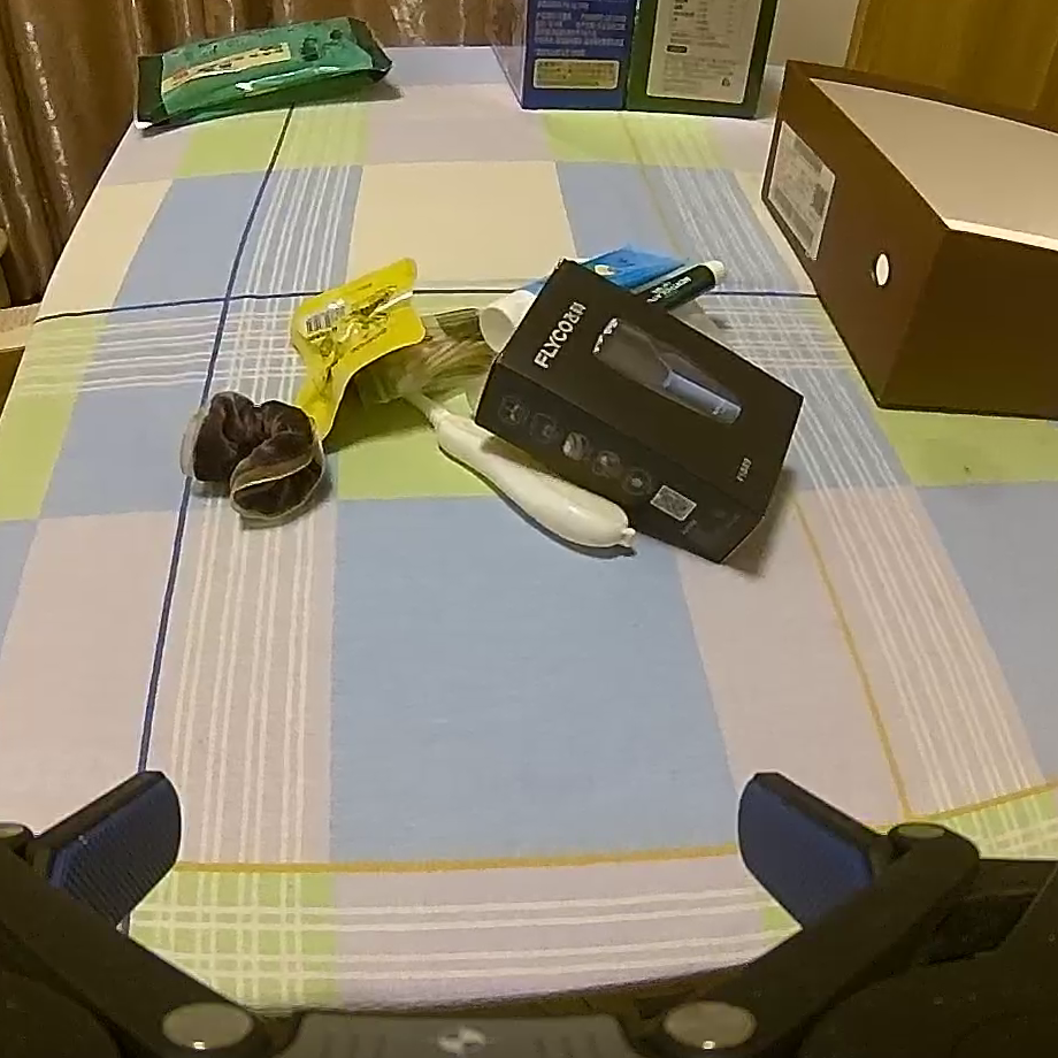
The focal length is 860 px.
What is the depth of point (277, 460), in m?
0.350
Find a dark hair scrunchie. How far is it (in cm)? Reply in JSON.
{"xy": [259, 452], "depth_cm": 35.3}
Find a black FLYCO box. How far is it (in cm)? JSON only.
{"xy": [604, 385], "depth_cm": 33.5}
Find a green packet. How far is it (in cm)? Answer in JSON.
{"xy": [284, 63], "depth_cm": 62.1}
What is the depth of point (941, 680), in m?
0.323
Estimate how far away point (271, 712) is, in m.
0.314
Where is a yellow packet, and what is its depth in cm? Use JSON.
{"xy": [367, 317], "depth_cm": 41.1}
